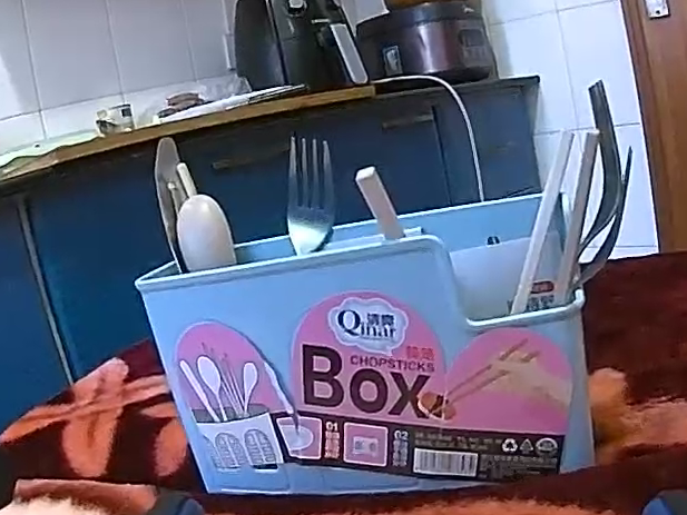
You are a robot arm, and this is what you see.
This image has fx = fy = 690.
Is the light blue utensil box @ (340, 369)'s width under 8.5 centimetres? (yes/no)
No

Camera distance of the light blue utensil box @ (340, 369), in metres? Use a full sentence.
Measured from the camera, the light blue utensil box @ (340, 369) is 0.273 metres away.

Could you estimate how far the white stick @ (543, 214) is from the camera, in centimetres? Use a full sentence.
The white stick @ (543, 214) lies at roughly 28.0 centimetres from the camera.

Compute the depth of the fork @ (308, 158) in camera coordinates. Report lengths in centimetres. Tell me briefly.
The camera is separated from the fork @ (308, 158) by 30.9 centimetres.

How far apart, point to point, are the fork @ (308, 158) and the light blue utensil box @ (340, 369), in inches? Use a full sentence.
Measured point to point, the fork @ (308, 158) and the light blue utensil box @ (340, 369) are 4.1 inches apart.

